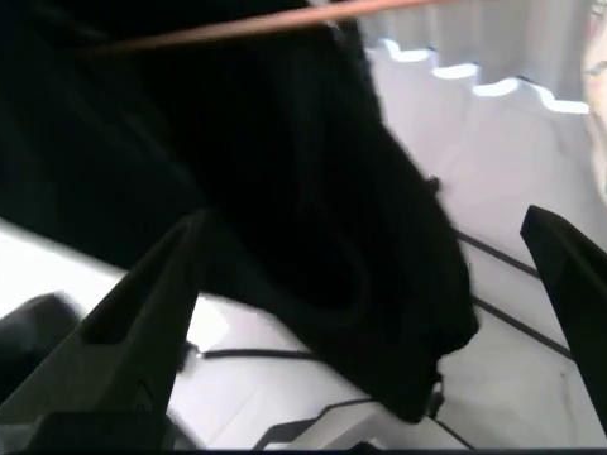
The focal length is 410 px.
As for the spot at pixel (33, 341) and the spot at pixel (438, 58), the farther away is the spot at pixel (438, 58).
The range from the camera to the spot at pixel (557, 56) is 116cm.
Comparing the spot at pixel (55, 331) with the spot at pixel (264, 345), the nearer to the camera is the spot at pixel (55, 331).
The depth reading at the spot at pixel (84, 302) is 138cm.
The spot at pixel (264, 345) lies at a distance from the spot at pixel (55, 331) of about 77cm.
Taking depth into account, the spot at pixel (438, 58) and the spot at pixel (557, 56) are 43cm apart.
